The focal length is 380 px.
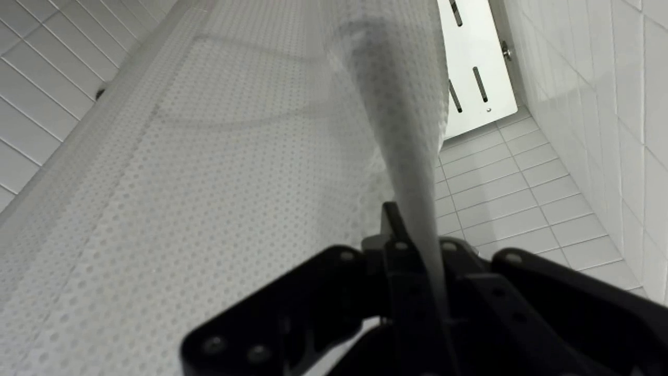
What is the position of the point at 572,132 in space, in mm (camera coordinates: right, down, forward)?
(579, -135, 933)

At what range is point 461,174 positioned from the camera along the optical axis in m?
1.375

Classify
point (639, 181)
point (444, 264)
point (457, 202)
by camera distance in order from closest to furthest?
point (444, 264) → point (639, 181) → point (457, 202)

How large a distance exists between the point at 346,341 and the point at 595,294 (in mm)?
70

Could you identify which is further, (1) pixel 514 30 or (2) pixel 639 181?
(1) pixel 514 30

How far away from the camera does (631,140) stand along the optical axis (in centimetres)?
61.1

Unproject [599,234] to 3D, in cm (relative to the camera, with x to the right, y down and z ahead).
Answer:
(69.1, 12.0, 100.1)

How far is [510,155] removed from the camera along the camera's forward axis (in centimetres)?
131.5

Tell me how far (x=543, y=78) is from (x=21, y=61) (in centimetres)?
118.7

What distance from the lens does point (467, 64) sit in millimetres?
1256

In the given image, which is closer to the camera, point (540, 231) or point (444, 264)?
point (444, 264)

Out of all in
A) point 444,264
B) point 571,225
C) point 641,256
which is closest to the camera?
point 444,264

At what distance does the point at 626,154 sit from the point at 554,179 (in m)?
0.539

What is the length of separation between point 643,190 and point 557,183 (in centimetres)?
52.7

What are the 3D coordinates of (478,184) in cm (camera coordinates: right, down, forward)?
(49.0, -1.4, 130.9)

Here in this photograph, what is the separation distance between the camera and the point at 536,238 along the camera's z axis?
1081mm

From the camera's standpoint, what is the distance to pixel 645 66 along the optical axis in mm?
479

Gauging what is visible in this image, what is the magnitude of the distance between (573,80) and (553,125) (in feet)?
1.186

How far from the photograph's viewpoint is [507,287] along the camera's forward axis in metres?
0.099

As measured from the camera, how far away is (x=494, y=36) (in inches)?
46.71

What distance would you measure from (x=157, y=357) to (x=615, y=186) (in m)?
0.893

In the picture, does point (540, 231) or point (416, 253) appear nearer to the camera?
point (416, 253)

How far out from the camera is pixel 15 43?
30.28 inches
